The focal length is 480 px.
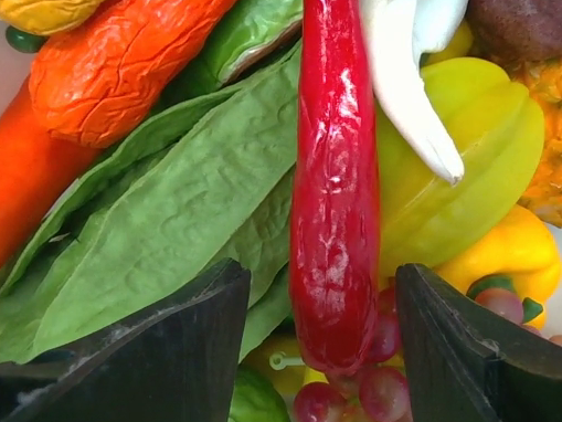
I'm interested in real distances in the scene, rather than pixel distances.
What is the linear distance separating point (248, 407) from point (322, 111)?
0.128 metres

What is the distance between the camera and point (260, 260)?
0.581ft

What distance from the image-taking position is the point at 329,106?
144 millimetres

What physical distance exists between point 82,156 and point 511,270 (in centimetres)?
17.0

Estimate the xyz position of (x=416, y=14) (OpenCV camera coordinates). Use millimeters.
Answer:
(45, -65, 154)

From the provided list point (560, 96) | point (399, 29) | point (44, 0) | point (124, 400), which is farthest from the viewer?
point (560, 96)

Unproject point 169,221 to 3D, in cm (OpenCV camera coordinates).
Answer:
(-3.6, 0.3, 16.1)

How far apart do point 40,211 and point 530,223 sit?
0.615 feet

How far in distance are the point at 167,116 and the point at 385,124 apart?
0.248ft

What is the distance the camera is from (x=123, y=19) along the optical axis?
14.2cm

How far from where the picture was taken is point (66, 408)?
52 millimetres

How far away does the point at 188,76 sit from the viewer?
6.84 inches

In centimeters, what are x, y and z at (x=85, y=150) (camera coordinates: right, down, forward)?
(-6.8, -2.1, 17.5)

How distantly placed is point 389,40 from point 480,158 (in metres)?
0.050

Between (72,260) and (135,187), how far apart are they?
3.7cm

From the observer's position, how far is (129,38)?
144mm

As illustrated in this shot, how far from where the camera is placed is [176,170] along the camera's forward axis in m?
0.160

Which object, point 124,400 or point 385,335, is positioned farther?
point 385,335

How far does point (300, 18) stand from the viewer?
0.164m

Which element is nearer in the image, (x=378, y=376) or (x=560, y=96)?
(x=378, y=376)

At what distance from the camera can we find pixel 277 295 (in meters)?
0.192

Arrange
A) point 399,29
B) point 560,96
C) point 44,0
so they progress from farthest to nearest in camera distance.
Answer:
point 560,96 > point 399,29 > point 44,0
